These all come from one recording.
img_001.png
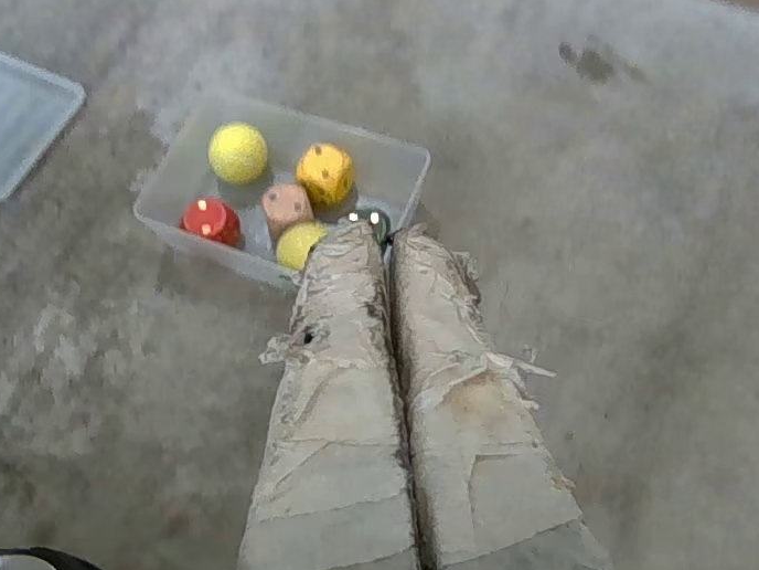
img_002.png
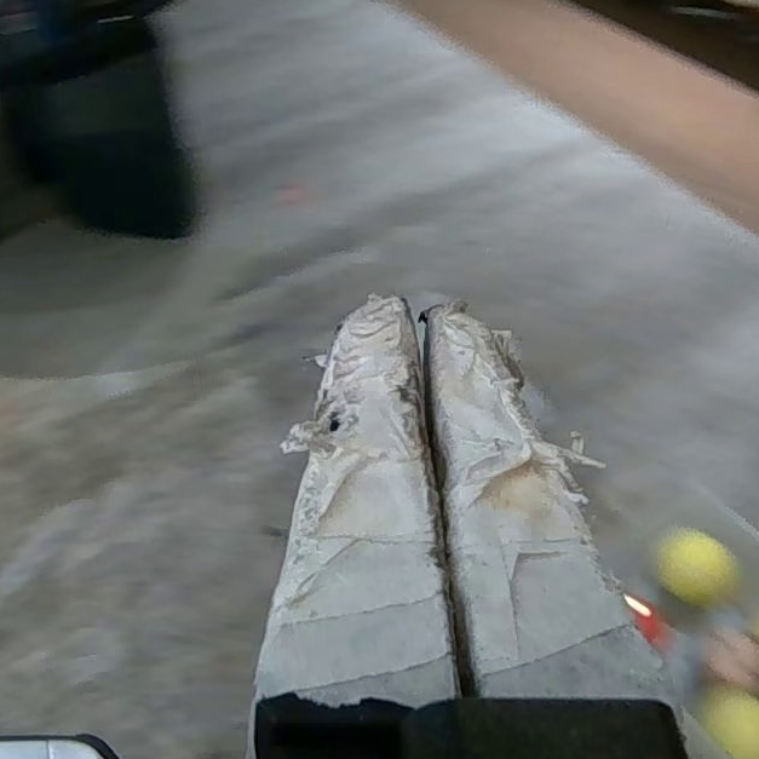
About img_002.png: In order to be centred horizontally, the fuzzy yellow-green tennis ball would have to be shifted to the left.
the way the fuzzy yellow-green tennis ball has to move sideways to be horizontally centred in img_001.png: right.
